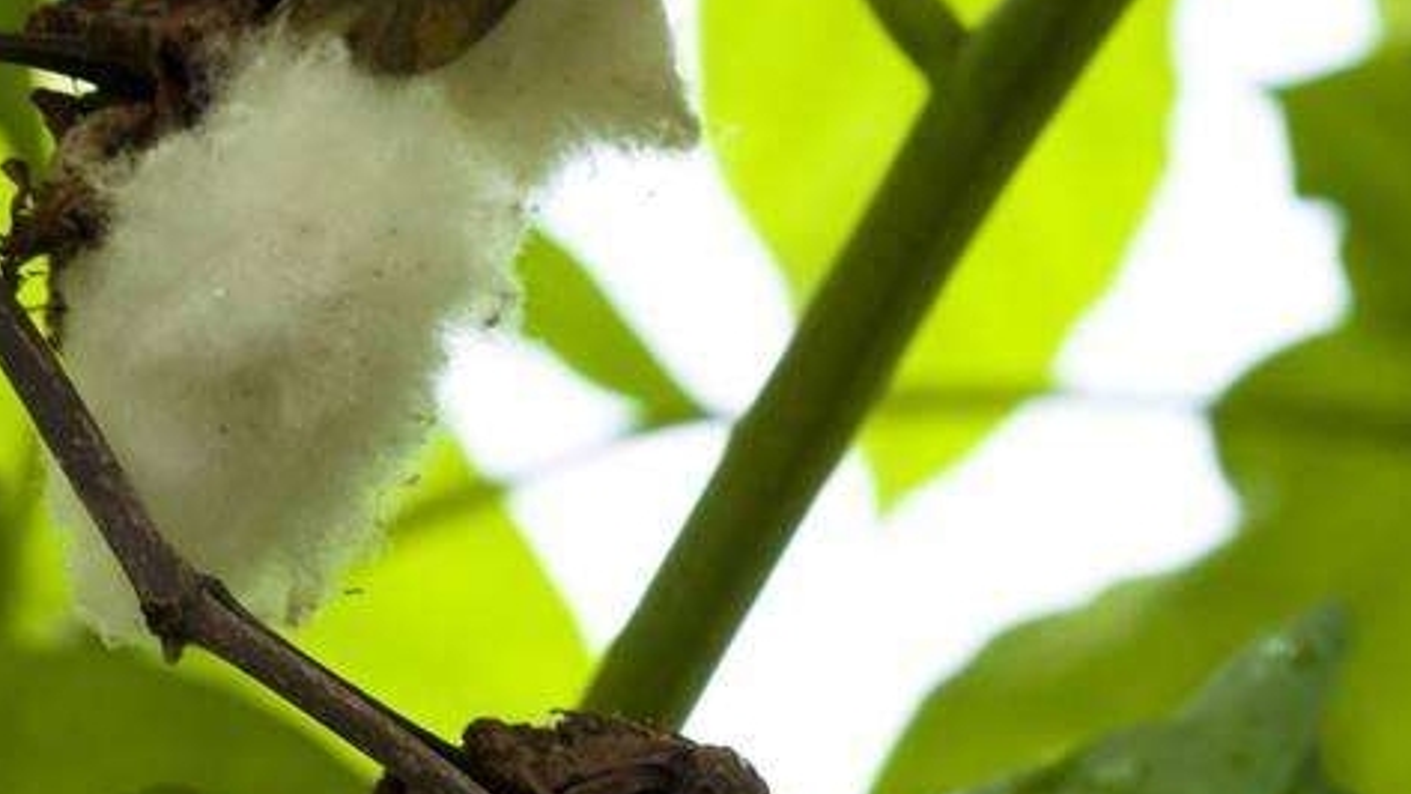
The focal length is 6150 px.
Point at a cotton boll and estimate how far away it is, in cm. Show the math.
Location: (278, 317)
Edges: (135, 634), (380, 79)
Apparent span = √((380 − 135)² + (634 − 79)²) = 607 px
Actual span ≈ 4.4 cm
Depth = focal length × actual span ÷ apparent span = 6150 × 4.4 ÷ 607 = 44.6 cm
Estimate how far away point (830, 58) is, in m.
0.72
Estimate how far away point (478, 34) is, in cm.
44.9
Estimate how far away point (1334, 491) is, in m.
0.68
